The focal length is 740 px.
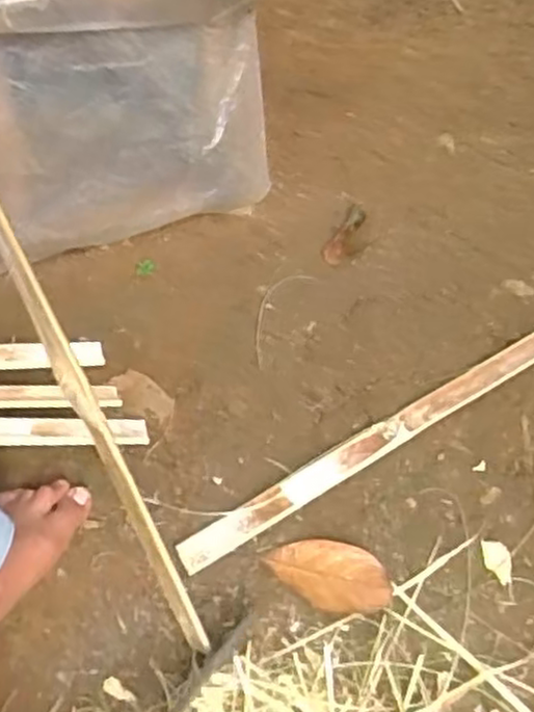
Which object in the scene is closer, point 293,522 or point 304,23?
point 293,522

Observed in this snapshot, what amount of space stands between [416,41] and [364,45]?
9.0cm

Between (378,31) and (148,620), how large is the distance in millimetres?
1016

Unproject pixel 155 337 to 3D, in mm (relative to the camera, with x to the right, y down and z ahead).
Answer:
(-121, -21, 798)

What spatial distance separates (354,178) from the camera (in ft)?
3.183

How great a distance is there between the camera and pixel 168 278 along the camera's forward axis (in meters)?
0.840

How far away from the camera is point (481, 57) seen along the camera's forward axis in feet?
3.884

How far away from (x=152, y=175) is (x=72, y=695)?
50.0cm

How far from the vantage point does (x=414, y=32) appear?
122.3cm

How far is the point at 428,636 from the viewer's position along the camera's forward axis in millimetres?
622

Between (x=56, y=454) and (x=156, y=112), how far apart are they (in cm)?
35.0

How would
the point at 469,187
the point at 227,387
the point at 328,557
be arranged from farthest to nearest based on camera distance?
1. the point at 469,187
2. the point at 227,387
3. the point at 328,557

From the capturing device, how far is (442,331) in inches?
32.24

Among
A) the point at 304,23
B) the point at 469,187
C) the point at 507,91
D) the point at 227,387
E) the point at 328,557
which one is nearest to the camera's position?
the point at 328,557

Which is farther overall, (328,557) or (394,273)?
(394,273)

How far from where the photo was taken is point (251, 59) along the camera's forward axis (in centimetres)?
77.8

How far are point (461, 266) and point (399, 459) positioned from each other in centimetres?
28.1

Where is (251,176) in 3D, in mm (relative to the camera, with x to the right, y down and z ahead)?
(-18, -214, 867)

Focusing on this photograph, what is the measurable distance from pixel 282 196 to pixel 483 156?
0.298m

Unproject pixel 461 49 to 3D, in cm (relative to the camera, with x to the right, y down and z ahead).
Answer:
(31.9, -50.3, 119.7)

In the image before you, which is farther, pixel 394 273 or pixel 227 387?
pixel 394 273

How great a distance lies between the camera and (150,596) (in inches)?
24.46

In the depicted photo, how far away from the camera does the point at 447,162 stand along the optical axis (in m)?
1.008
